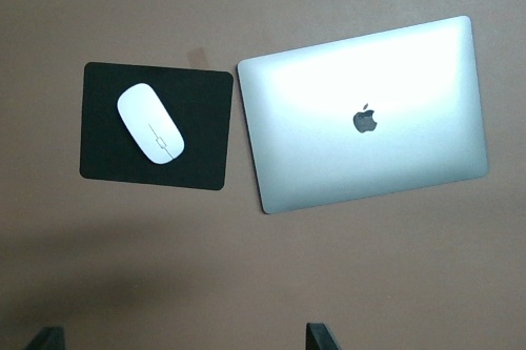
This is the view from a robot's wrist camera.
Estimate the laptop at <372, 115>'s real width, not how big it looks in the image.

Looks like 21.0 centimeters.

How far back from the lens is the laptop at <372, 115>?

I'd say 53.6 centimeters.

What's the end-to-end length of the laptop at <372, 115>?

About 30.3 centimeters.

